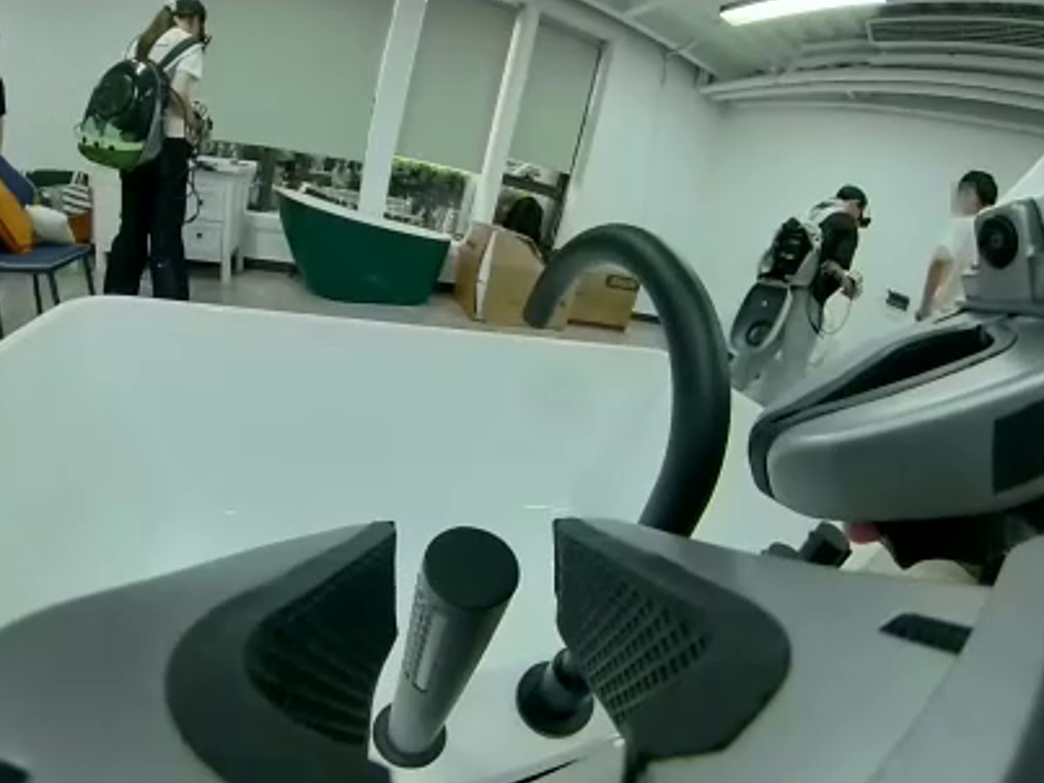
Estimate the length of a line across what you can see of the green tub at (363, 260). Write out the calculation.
Physical size ≈ 100.7 cm
Opposite edges: (286, 236), (435, 280)
Size in the image = √((435 − 286)² + (280 − 236)²) = 155 px
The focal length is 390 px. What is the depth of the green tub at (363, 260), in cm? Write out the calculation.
Distance from the camera = focal length × physical size ÷ size in the image = 390 × 100.7 ÷ 155 = 253.4 cm
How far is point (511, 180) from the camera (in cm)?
336.0
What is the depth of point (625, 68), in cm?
300.2
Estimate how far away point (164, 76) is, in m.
1.19
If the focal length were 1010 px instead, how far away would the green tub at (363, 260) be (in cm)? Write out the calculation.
Distance from the camera = focal length × physical size ÷ size in the image = 1010 × 100.7 ÷ 155 = 656.2 cm
